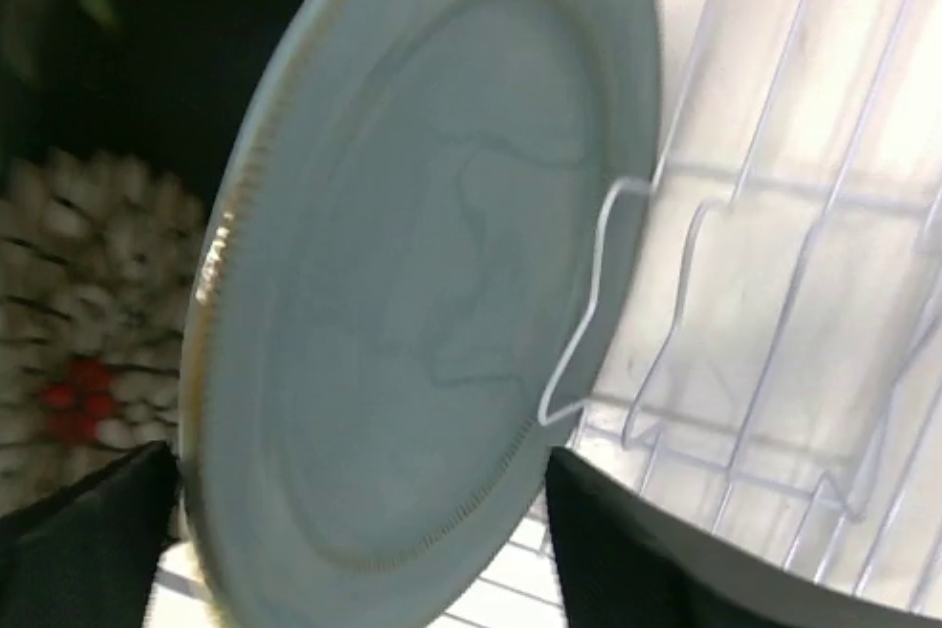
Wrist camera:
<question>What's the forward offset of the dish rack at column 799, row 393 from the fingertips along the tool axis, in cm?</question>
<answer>Still 10.2 centimetres.</answer>
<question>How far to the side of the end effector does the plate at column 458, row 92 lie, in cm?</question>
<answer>Best guess: 2.2 centimetres right.</answer>
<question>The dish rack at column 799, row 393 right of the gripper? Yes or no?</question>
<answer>Yes.</answer>
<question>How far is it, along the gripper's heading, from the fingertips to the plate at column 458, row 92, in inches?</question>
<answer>3.2 inches from the fingertips.</answer>
